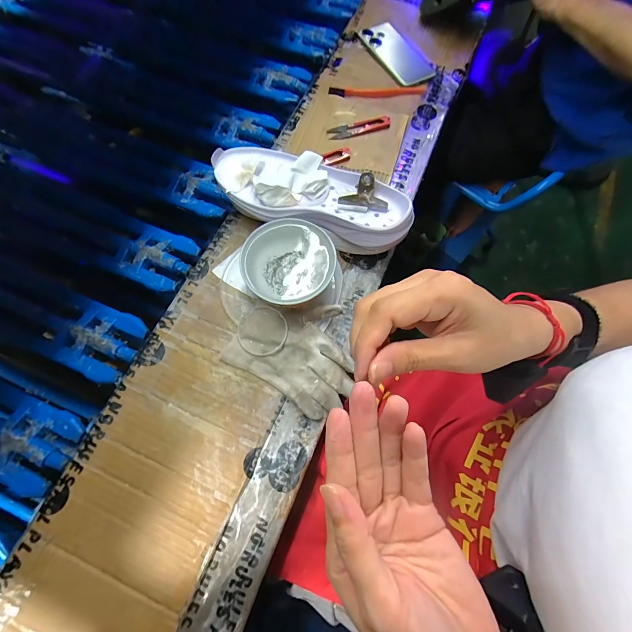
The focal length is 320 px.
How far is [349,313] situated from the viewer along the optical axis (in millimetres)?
425

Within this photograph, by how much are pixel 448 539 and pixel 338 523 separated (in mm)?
72

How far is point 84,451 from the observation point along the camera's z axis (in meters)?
0.35

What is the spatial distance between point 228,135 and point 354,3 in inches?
17.77

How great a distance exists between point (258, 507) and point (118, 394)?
0.20 meters

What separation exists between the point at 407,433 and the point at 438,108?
585mm

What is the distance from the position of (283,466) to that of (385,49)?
28.00 inches

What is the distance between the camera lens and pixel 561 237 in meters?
1.32

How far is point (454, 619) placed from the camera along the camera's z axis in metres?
0.16

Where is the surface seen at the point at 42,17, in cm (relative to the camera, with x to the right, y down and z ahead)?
(-57.6, -63.1, 68.4)

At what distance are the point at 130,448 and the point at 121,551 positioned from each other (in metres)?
0.10

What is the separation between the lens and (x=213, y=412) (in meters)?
0.37

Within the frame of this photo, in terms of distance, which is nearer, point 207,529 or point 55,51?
point 207,529

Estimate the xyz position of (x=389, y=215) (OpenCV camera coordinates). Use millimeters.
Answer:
(92, -126, 406)

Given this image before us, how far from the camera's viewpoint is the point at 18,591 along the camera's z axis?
309 mm

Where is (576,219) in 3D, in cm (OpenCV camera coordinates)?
(108.5, -40.3, 135.1)

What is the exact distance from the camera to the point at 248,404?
374mm

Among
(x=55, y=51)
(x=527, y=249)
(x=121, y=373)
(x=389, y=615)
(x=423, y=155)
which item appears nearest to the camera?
(x=389, y=615)

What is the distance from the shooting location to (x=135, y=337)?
436 millimetres

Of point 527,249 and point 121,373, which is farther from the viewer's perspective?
point 527,249

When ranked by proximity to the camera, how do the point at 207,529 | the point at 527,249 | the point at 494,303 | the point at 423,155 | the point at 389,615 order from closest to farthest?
the point at 389,615 → the point at 494,303 → the point at 207,529 → the point at 423,155 → the point at 527,249

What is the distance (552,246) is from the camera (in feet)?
4.29
